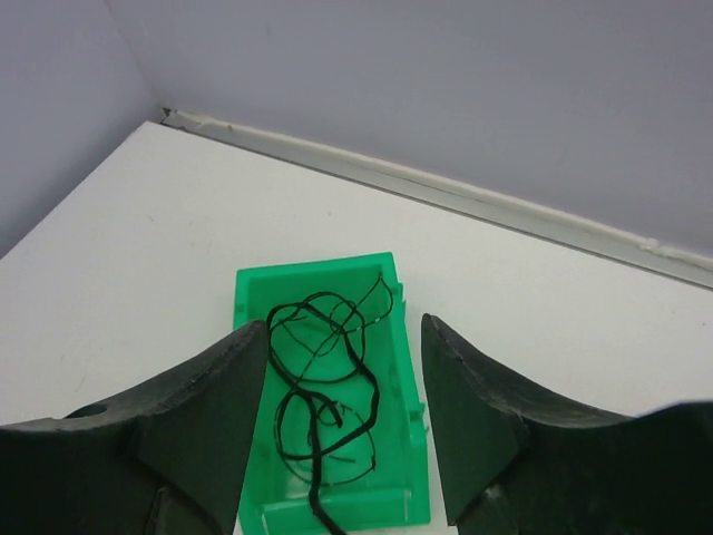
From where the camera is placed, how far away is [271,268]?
0.334 metres

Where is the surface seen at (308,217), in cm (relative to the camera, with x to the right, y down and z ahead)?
(-5.3, -5.5, 46.2)

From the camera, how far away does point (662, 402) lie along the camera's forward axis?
1.101 feet

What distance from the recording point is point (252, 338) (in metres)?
0.124

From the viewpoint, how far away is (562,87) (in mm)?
348

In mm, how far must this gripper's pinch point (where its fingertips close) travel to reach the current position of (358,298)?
202

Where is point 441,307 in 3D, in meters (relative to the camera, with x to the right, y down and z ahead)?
(0.074, 0.032, 0.394)

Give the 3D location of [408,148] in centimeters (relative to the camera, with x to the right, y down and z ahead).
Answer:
(5.4, -13.2, 47.7)

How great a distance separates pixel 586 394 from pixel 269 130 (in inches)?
17.78

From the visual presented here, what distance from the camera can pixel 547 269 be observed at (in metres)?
0.409

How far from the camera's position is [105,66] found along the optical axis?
0.519 m

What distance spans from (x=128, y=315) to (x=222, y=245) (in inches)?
4.30

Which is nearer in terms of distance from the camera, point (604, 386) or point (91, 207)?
point (604, 386)

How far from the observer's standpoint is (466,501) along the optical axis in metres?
0.089

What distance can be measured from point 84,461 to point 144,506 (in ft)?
0.065

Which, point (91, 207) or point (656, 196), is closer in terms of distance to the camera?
point (656, 196)

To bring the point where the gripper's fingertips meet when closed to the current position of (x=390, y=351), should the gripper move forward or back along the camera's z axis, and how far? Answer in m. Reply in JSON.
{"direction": "forward", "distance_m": 0.158}

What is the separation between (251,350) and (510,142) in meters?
0.366

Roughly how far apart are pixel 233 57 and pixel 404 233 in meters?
0.272

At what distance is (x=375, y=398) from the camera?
1.109 feet

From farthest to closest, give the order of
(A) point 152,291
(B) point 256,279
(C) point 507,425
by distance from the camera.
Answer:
(A) point 152,291, (B) point 256,279, (C) point 507,425

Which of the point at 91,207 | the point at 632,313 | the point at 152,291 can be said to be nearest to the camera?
the point at 632,313

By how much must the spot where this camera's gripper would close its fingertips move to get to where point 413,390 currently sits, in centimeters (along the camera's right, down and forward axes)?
(4.0, 5.6, 12.6)

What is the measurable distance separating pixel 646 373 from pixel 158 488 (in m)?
0.386

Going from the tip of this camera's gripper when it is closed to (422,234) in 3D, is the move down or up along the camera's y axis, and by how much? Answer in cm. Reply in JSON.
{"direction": "up", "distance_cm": 5.5}

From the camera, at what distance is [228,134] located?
567 mm

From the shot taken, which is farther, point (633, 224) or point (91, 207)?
point (91, 207)
